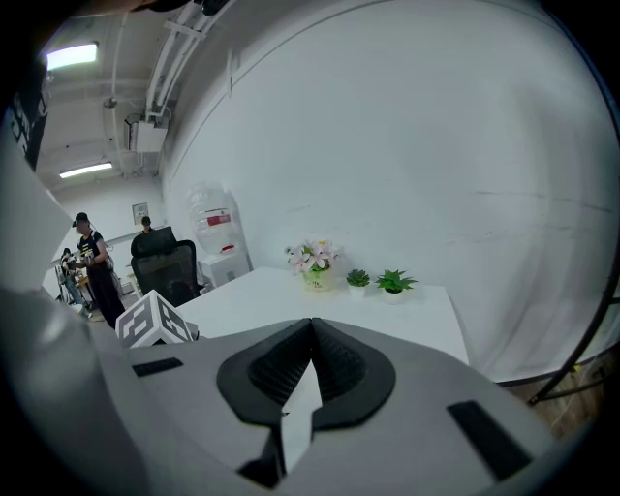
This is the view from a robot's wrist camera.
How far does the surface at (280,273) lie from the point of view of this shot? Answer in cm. 74.1 cm.
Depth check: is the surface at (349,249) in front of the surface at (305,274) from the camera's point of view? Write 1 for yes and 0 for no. 0
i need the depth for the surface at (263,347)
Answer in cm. 6.6 cm.
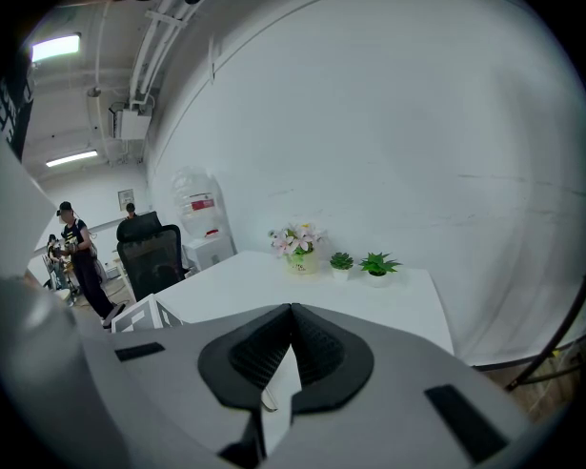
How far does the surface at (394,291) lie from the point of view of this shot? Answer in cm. 34.0 cm.
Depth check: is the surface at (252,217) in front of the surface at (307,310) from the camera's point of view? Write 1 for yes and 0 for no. 0
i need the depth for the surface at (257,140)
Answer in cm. 65.6 cm.
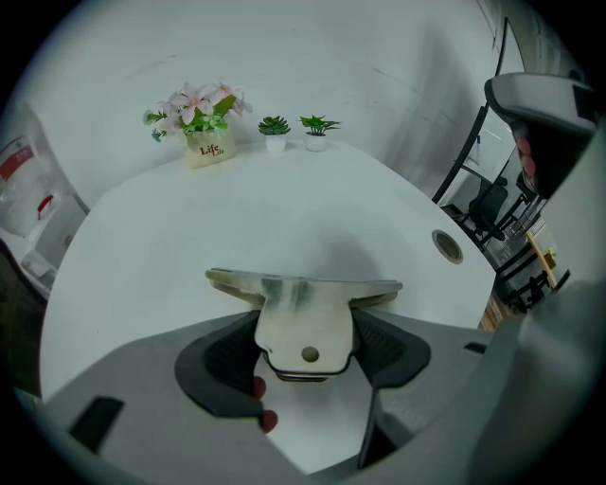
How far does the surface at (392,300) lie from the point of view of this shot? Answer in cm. 11.7 cm.
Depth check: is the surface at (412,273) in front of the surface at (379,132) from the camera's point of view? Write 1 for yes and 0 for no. 1
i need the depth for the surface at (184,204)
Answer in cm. 18.2 cm.
